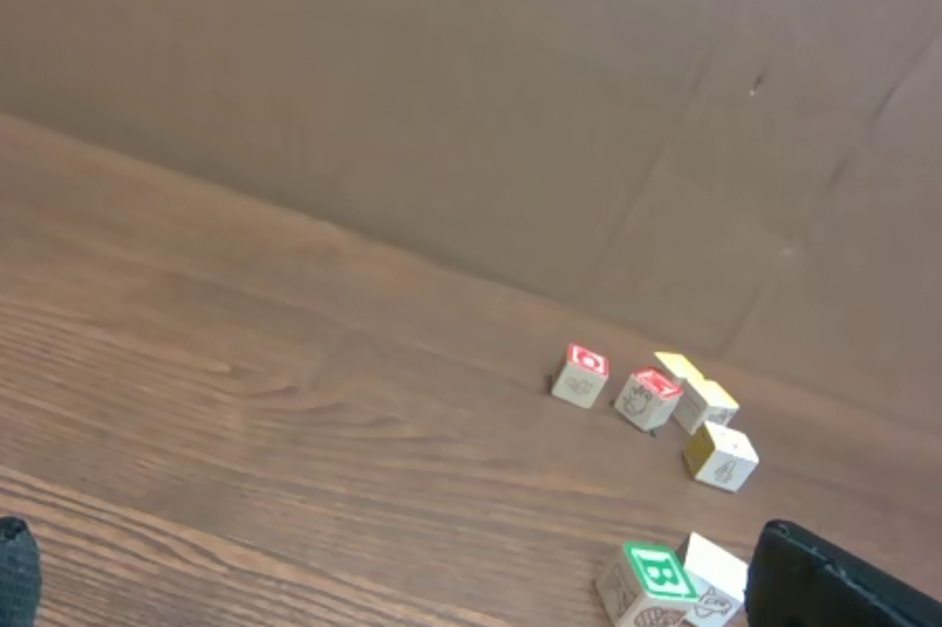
> Scanning the camera image from right to left, does the white block @ x=582, y=375 show up earlier than the gripper?
yes
> A robot reported the whitish block @ x=647, y=590 as the more distant object compared with the pale block @ x=647, y=400. Was that report accurate?
no
> From the wrist camera's view, which side of the whitish block @ x=647, y=590 faces toward the gripper: right or left?
left
> Does moving the pale block @ x=647, y=400 to the image centre require decreasing its x-coordinate?
yes
> Suppose the whitish block @ x=647, y=590 and the pale block @ x=647, y=400 were shifted, keeping their distances from the camera, so it looked straight through both. Which would be at the back, the whitish block @ x=647, y=590 or the pale block @ x=647, y=400?
the pale block
> Suppose the planner flips the frame vertically. Which side, right or left, holds the pale block @ x=647, y=400?
right
